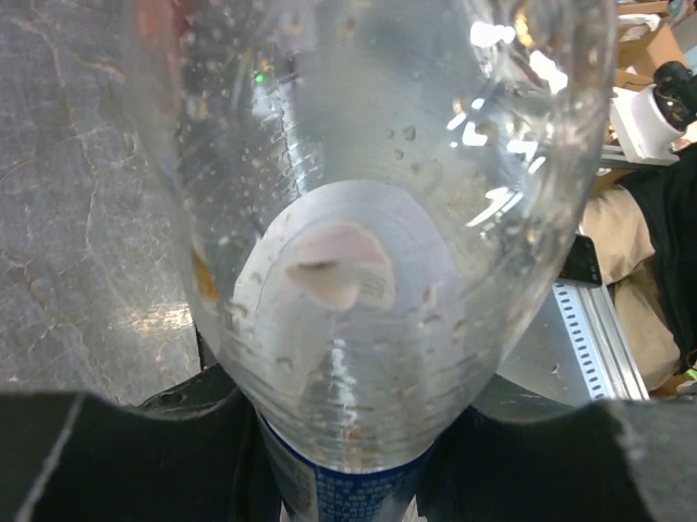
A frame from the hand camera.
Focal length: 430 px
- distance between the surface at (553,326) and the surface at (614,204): 13.5 in
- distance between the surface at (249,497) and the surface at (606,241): 30.9 in
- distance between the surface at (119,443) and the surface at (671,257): 35.9 in
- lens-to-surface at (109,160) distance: 14.8 in
